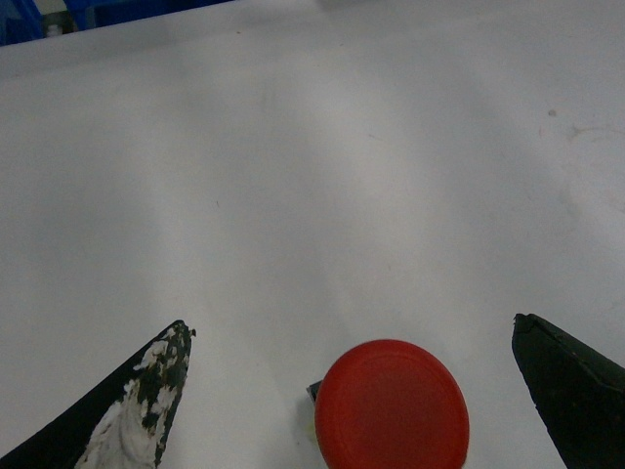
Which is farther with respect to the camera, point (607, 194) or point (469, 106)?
point (469, 106)

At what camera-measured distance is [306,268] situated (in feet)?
0.61

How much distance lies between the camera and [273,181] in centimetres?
20.7

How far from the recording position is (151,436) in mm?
82

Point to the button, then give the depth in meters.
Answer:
(391, 406), 0.093 meters

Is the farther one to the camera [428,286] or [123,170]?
[123,170]

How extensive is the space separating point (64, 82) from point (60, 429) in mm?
235

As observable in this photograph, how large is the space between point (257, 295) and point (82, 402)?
0.357 ft

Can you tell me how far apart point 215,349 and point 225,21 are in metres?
0.22

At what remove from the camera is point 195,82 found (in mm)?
236

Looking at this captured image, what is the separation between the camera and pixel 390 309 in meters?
0.18

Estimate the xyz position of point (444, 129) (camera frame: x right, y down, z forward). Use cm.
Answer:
(7.2, -6.8, 23.0)

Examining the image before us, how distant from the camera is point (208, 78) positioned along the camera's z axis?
9.38 inches

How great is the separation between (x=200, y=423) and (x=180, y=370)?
7.3cm

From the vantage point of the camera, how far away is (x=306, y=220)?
19.7cm

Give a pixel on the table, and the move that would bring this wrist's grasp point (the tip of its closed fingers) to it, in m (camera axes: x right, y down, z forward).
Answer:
(312, 176), offset (-0.013, -0.059, 0.109)

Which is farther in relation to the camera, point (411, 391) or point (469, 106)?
point (469, 106)

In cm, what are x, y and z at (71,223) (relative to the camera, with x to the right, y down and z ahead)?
(-12.1, -1.1, 19.1)

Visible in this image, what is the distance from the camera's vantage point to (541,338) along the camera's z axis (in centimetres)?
9.0
